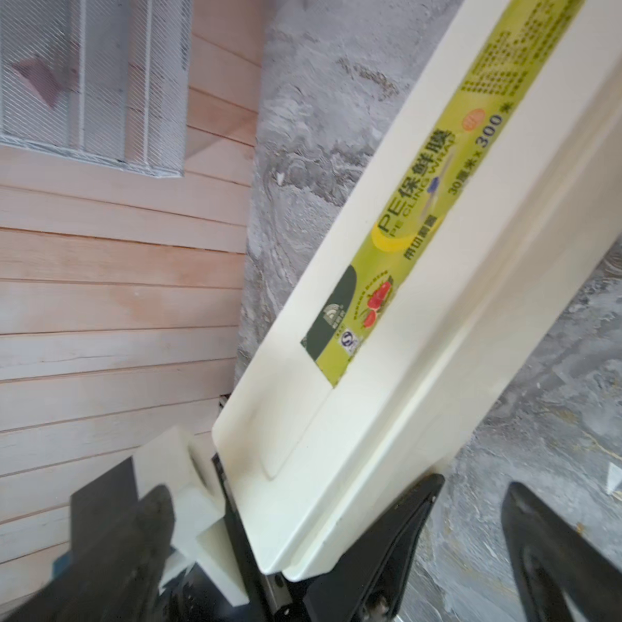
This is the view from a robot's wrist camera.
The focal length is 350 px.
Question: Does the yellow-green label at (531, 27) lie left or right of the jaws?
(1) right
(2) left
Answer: (1)

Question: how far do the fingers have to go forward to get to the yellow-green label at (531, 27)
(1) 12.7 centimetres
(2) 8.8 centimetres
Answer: (2)

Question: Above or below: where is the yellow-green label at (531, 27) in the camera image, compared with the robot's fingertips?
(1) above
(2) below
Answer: (1)

